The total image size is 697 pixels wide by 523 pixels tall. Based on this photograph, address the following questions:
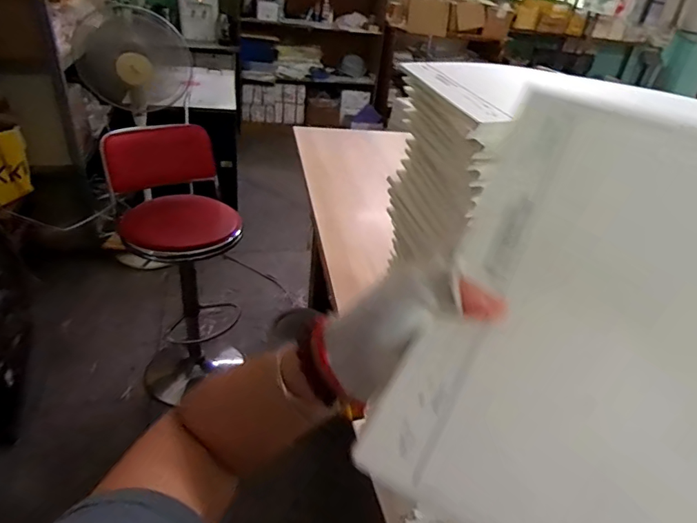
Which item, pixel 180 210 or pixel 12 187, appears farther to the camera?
pixel 12 187

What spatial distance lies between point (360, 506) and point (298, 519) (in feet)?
0.684

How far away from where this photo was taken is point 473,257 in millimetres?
282

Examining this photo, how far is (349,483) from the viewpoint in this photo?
4.314 ft

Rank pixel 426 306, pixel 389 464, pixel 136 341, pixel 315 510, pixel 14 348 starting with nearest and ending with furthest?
pixel 389 464 < pixel 426 306 < pixel 315 510 < pixel 14 348 < pixel 136 341

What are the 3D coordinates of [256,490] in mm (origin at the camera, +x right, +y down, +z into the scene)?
(-273, 689, 1426)

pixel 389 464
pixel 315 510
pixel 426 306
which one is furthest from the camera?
pixel 315 510

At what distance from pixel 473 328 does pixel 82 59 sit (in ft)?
8.851

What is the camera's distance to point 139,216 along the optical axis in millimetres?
1555

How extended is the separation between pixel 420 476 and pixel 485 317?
92mm

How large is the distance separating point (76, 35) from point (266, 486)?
217.9 centimetres

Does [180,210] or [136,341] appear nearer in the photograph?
[180,210]

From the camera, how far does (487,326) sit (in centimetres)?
26.1

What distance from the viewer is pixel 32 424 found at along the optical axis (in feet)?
5.040

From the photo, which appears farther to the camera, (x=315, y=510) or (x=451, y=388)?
(x=315, y=510)

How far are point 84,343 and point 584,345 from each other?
2036 millimetres

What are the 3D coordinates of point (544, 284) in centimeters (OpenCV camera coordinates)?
(12.2, 1.4, 28.7)

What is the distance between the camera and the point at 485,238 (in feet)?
0.929

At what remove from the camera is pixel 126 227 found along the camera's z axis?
59.62 inches

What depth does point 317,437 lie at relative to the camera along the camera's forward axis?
4.663ft

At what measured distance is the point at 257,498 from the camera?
56.11 inches

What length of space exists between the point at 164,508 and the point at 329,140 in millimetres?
1896

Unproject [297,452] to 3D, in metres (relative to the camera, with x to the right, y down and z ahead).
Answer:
(-0.152, 0.579, 1.431)
